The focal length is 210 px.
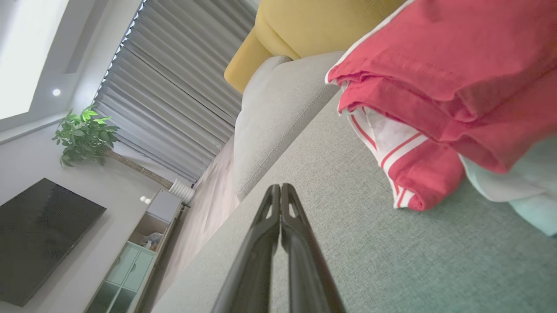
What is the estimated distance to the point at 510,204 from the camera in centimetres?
11.1

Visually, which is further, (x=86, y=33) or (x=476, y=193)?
(x=86, y=33)

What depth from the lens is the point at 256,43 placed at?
2.435 m

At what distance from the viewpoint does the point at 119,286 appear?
1808mm

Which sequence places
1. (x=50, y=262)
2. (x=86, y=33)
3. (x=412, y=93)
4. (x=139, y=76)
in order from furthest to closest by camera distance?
(x=139, y=76) > (x=86, y=33) > (x=50, y=262) > (x=412, y=93)

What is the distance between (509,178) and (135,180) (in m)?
3.781

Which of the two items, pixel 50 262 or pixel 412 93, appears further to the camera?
pixel 50 262

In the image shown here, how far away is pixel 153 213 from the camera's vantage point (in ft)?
8.539

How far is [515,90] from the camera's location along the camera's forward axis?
92 mm

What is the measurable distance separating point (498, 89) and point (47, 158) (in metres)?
3.748

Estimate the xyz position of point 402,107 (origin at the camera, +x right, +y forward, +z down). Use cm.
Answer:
(7.0, 12.0, -3.8)

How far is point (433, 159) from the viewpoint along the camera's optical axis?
0.471ft

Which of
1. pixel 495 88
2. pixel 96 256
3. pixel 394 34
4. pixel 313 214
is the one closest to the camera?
pixel 495 88

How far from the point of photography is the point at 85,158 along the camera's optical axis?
9.212 ft

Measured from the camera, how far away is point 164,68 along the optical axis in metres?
3.194

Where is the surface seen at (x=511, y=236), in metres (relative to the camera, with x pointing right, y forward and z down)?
(0.119, 0.104, 0.032)

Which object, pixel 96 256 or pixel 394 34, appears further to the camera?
pixel 96 256

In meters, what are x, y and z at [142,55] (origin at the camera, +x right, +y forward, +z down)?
(-1.996, 3.084, -1.742)

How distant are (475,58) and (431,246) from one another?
0.345 feet

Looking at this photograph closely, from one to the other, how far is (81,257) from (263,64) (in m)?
2.665

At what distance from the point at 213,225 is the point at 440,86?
6.094 ft

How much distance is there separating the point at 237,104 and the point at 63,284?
9.910 feet

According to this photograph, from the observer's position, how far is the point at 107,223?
7.961 feet
